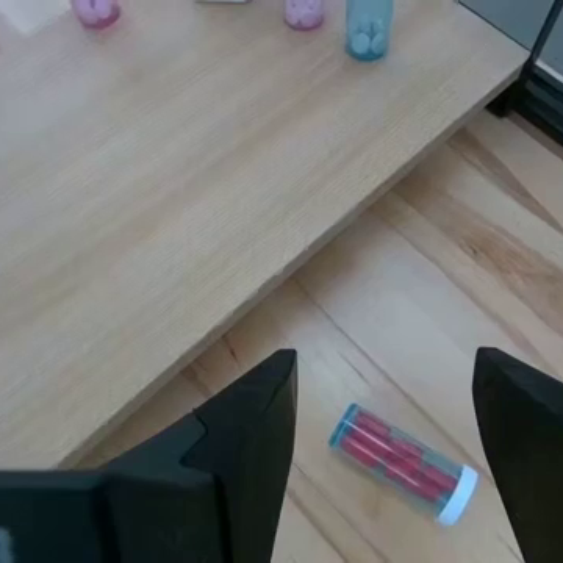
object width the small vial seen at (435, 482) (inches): 0.8
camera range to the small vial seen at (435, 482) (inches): 8.5
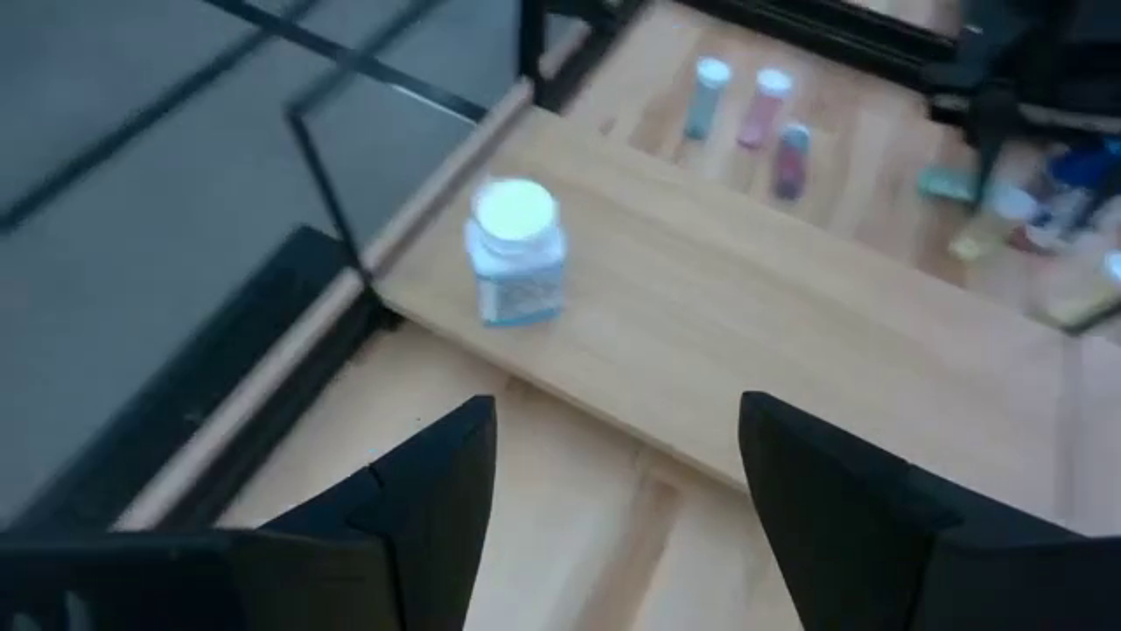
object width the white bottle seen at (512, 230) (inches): 1.9
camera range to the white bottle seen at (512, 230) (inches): 10.5
